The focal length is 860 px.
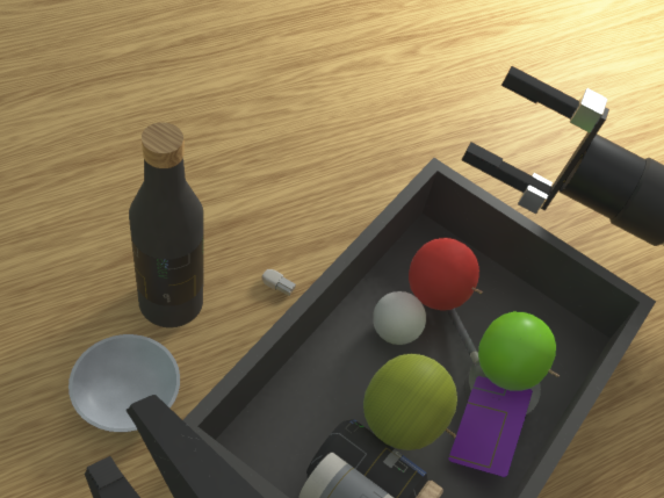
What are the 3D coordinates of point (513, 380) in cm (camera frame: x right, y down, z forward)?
(16.0, 11.6, 74.7)

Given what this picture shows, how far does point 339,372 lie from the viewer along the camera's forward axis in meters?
0.801

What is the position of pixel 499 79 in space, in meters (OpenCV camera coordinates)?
(0.208, -0.210, 1.060)

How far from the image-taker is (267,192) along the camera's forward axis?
914 mm

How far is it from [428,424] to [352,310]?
0.191 metres

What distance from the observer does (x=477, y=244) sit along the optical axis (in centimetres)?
89.6

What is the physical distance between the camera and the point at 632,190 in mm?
804

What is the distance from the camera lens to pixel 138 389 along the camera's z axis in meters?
0.766

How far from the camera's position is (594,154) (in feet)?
2.652

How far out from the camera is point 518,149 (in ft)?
3.272

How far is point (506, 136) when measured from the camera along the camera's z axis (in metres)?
1.006

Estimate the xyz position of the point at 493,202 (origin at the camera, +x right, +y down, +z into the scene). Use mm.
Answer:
(161, -46, 848)

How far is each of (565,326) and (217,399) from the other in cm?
37.3

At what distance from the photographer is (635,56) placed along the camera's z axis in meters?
1.121
